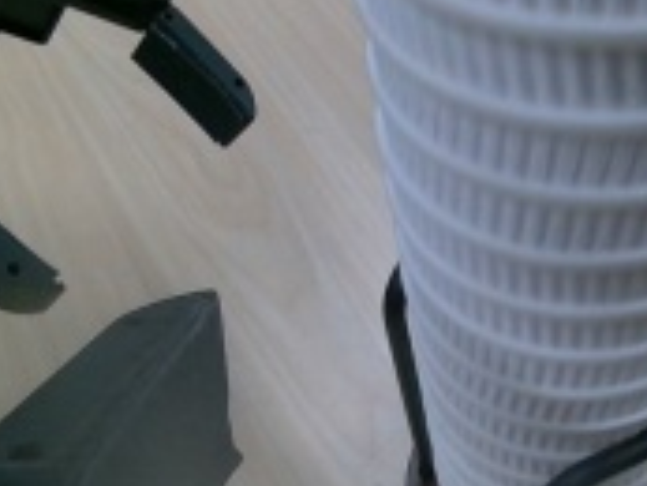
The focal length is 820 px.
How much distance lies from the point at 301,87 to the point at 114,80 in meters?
0.108

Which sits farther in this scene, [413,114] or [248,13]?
[248,13]

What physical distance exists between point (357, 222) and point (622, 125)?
291 millimetres

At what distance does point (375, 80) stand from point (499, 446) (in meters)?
0.098

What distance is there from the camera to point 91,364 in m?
0.083

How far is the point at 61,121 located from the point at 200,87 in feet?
0.792

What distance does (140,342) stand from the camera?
0.087 meters

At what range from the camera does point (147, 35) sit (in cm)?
25.4

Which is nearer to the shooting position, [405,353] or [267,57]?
[405,353]

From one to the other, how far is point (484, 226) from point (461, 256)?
0.012 meters

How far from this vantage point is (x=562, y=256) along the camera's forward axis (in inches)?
5.00

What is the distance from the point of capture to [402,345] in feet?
0.757

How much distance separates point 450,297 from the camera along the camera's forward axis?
0.156m

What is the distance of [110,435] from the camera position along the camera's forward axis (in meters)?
0.072

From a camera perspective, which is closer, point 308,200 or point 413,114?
point 413,114

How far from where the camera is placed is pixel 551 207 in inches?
4.72

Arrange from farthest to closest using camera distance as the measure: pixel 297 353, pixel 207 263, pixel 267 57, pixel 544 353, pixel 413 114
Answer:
pixel 267 57 > pixel 207 263 > pixel 297 353 > pixel 544 353 > pixel 413 114

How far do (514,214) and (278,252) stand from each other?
27.1 cm

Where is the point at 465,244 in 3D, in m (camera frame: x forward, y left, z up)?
(0.138, -0.025, 0.000)

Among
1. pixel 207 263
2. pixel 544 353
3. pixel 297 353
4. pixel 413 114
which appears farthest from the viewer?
pixel 207 263

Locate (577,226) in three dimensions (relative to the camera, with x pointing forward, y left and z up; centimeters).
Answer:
(12.2, -3.9, 0.3)

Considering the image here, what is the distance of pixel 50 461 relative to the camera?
2.63 inches

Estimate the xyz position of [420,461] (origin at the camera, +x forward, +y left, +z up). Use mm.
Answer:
(294, -36, -80)
